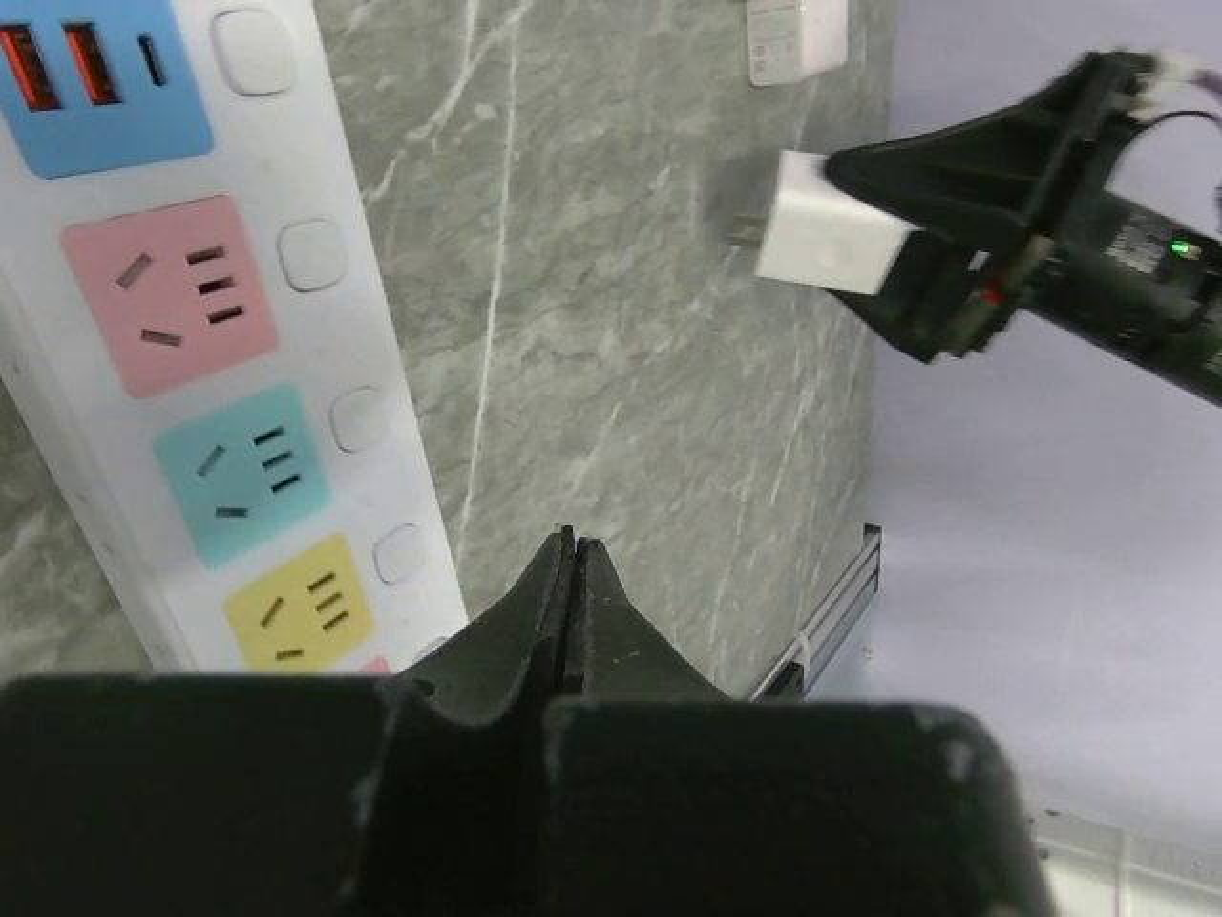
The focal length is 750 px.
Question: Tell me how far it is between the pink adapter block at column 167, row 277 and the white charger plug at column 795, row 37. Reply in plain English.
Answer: That's roughly 12.1 inches.

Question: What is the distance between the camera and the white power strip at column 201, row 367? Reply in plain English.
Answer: Roughly 6.2 inches from the viewpoint.

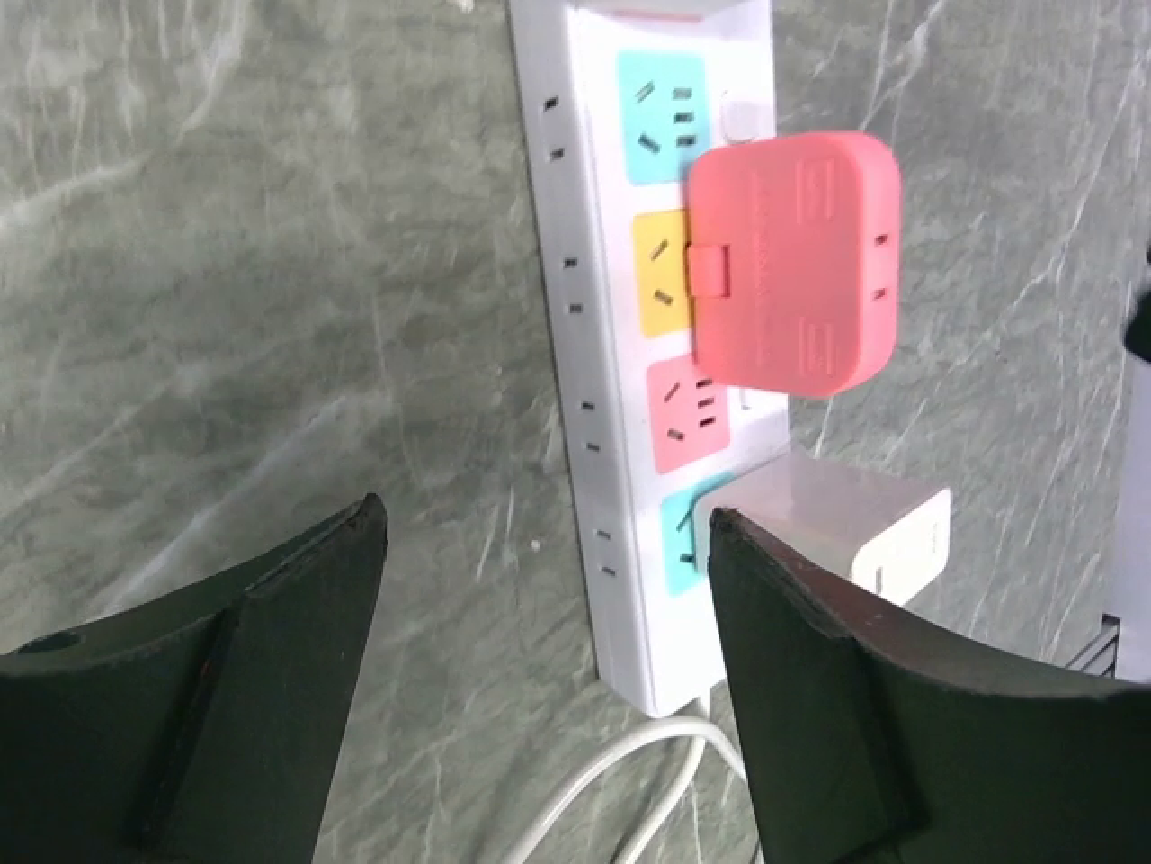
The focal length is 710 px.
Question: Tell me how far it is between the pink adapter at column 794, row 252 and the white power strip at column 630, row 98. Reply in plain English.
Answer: That's roughly 2.4 inches.

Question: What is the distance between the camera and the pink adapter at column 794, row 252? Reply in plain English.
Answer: Roughly 6.9 inches from the viewpoint.

